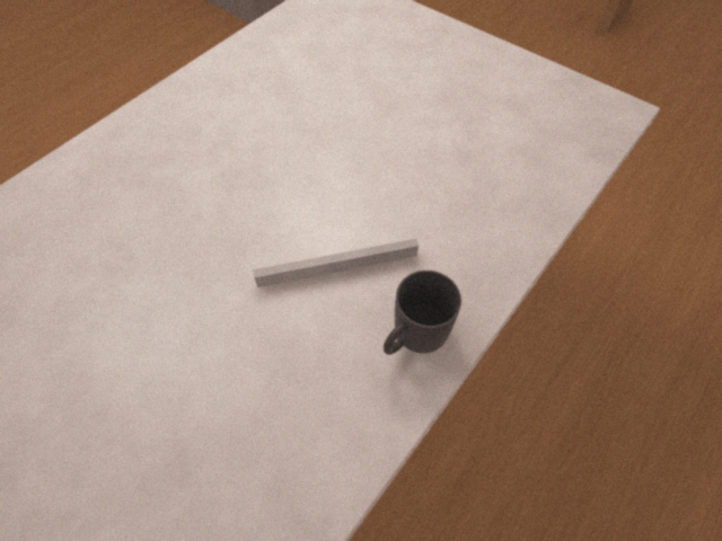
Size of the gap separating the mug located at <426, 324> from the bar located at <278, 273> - 66 mm
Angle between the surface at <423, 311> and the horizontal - 1 deg
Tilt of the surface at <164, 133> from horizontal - 0 deg
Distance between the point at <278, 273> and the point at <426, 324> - 192 mm
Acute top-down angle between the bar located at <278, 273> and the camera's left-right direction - 13 deg
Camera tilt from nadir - 32 deg
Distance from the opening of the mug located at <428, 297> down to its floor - 73 mm
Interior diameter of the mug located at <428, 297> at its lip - 66 mm
